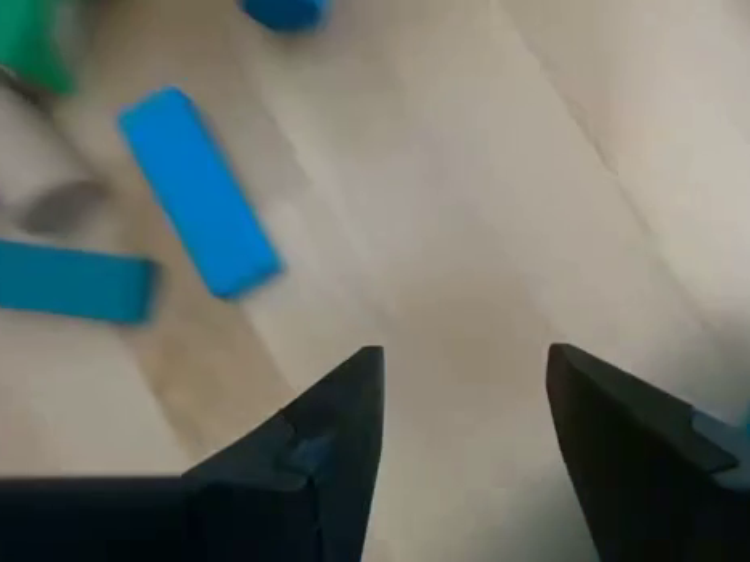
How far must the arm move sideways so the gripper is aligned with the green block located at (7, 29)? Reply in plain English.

Lining my fingers up with the green block located at (7, 29) takes a sideways move of 15 centimeters left.

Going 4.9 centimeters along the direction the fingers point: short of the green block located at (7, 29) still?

Yep.

